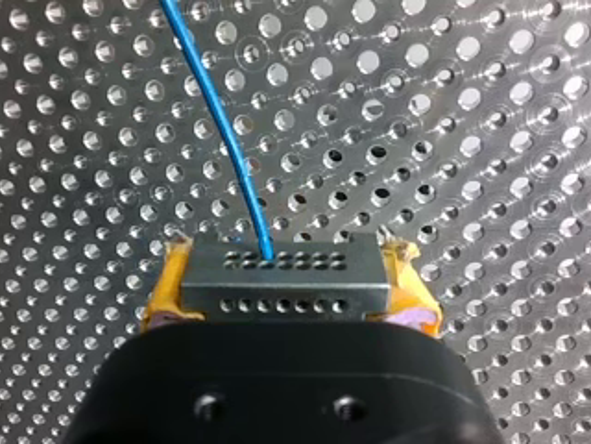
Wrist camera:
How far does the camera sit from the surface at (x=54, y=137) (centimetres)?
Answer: The surface at (x=54, y=137) sits about 29 cm away.
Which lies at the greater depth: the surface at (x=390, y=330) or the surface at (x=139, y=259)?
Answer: the surface at (x=139, y=259)
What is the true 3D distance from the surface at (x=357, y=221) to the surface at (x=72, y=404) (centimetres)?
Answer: 23 cm or so.
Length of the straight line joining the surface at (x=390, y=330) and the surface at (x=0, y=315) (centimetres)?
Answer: 33 cm or so.
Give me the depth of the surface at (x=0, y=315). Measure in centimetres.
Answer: Maybe 34 cm.
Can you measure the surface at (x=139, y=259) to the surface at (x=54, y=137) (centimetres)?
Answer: ~8 cm
